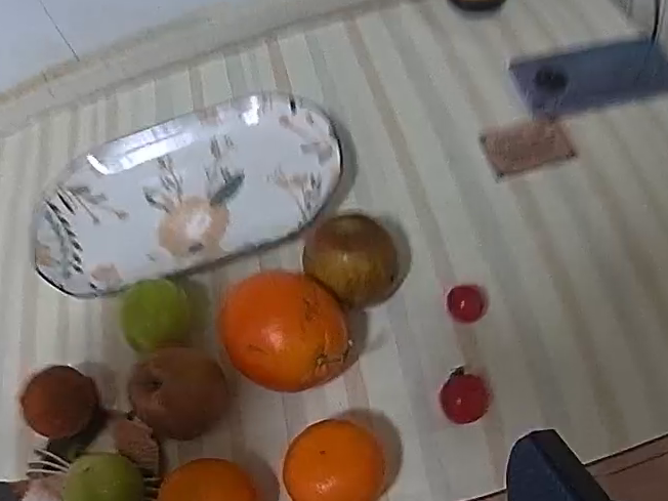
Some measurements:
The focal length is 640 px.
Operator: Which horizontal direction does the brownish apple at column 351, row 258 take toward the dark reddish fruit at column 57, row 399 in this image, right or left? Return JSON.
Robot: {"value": "left"}
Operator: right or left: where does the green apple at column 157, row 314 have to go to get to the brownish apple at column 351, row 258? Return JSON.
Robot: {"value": "right"}
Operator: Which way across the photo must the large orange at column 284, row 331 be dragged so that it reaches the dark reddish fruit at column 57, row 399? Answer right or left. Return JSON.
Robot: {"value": "left"}
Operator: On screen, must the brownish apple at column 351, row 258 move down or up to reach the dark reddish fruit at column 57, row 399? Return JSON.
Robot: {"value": "down"}
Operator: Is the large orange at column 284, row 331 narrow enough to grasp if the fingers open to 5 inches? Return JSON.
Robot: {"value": true}
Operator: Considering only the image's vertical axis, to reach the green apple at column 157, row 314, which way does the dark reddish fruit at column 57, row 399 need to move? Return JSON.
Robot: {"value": "up"}
